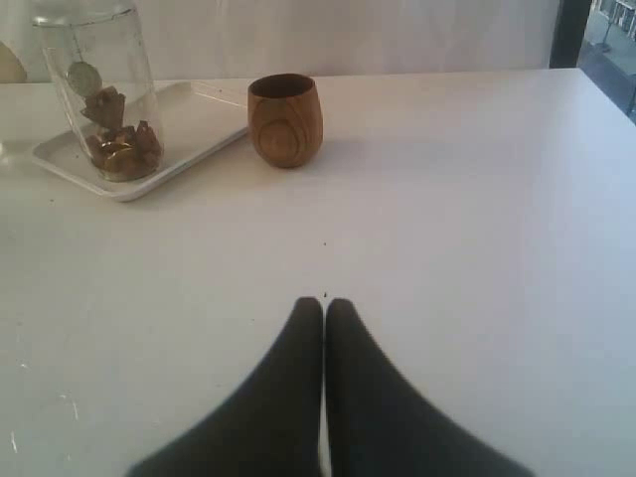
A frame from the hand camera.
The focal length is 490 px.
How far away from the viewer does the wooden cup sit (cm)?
44.3
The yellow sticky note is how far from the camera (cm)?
no yellow sticky note in view
